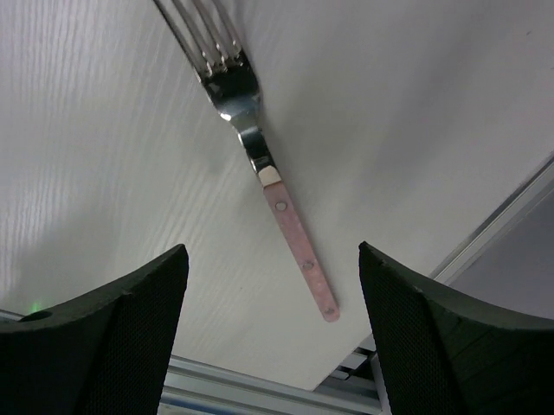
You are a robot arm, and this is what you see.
Moving straight along its axis, the tool tip reaches the level of the fork after 6.1 cm.
For alignment with the fork, the direction of travel is left.
The remaining forward travel before the fingers are even with the pink handle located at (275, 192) is 3.8 cm.
Measured sideways from the fingers, the position of the pink handle is 0.2 cm right.
